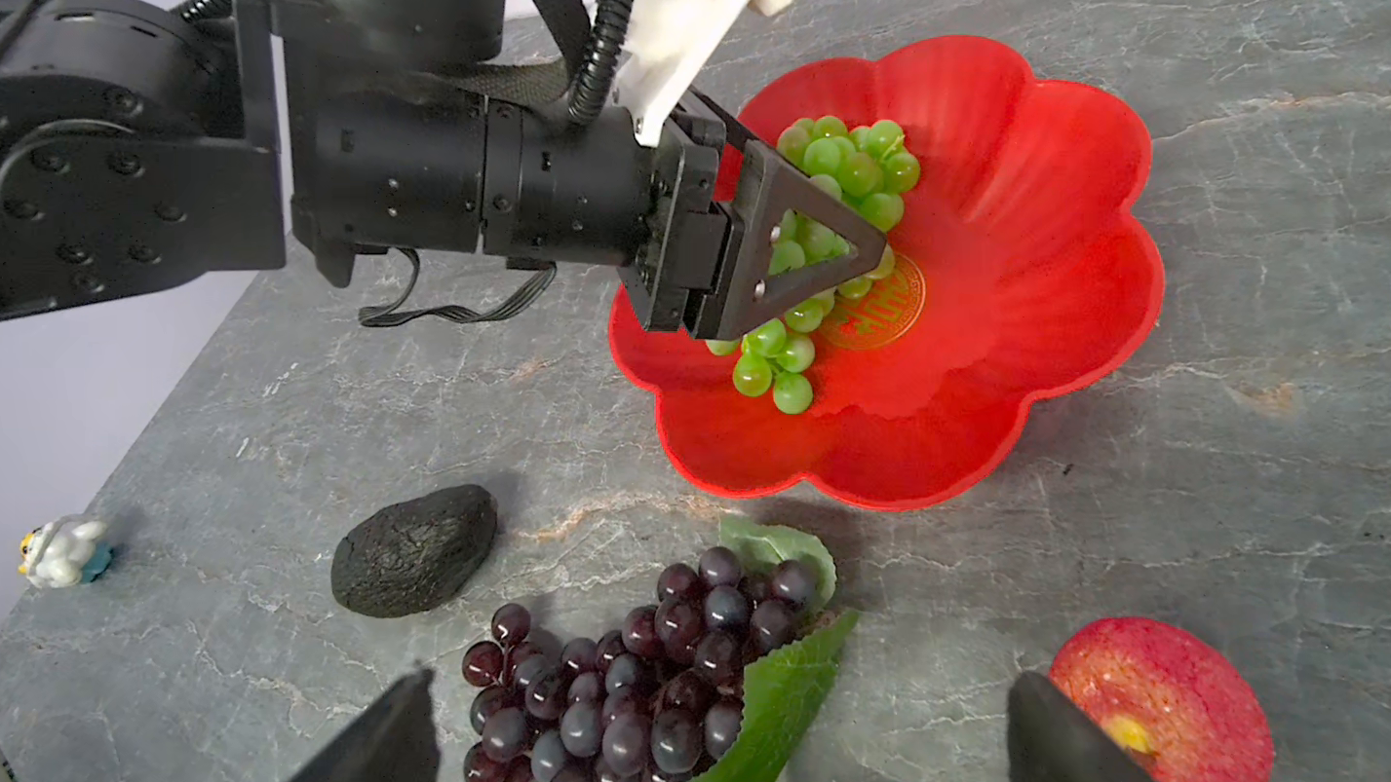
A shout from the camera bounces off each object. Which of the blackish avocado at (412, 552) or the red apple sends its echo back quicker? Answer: The red apple
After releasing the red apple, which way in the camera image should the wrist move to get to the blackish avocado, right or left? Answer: Left
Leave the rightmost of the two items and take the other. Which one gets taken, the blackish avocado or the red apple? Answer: The blackish avocado
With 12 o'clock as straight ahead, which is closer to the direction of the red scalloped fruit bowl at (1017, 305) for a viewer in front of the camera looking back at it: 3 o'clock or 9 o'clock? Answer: 9 o'clock
